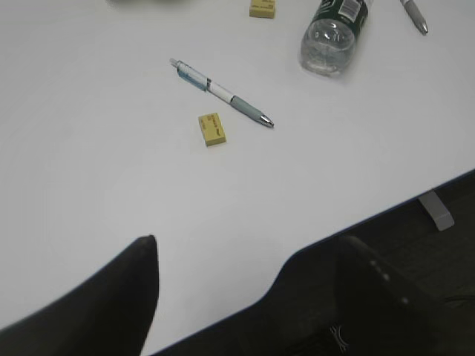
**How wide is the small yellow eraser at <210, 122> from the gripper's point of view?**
About 2.1 cm across.

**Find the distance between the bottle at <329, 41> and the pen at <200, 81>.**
roughly 14.7 cm

